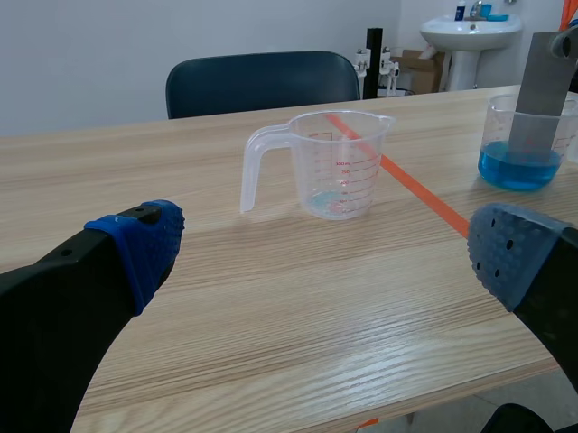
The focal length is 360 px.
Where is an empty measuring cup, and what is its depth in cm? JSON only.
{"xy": [330, 162], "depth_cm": 29.9}
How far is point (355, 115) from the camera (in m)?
0.353
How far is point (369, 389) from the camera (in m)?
0.199
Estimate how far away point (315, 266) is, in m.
0.290
